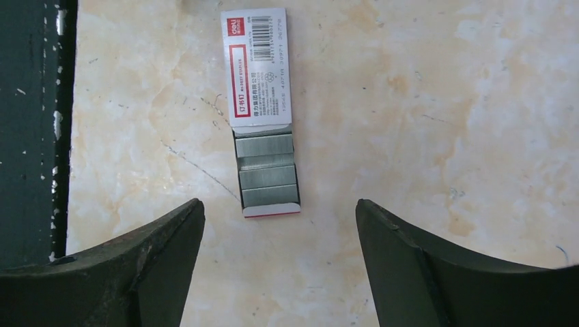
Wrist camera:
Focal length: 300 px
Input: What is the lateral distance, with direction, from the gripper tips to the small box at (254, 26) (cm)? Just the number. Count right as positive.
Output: -1.7
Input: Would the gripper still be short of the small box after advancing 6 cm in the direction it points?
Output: yes
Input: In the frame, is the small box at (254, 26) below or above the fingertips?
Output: above
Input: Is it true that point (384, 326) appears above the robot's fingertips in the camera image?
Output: no
